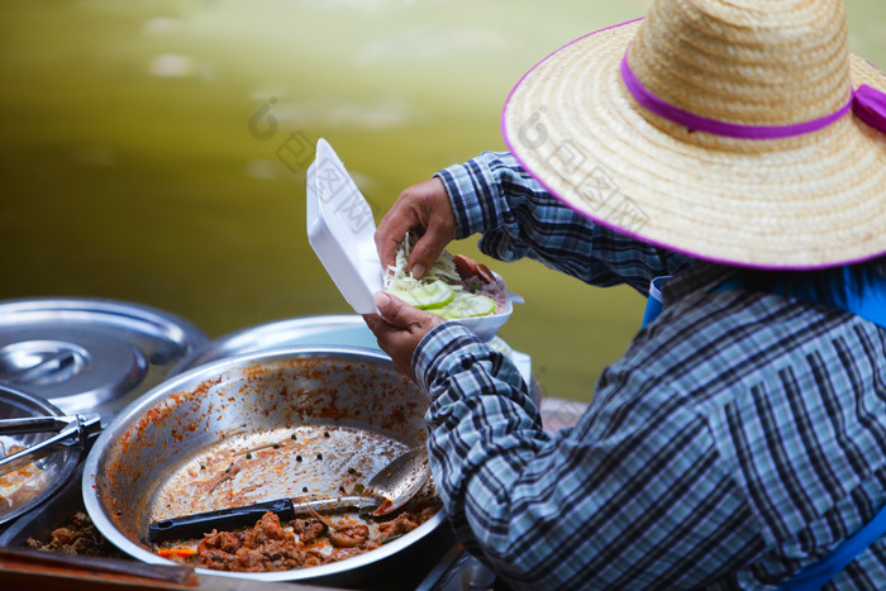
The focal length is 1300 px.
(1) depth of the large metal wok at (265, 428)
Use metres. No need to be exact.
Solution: 1.47 m
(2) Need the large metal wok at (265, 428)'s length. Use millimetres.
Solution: 388 mm
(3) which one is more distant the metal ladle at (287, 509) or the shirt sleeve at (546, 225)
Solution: The shirt sleeve
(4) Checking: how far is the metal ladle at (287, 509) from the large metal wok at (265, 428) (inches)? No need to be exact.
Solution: 7 in
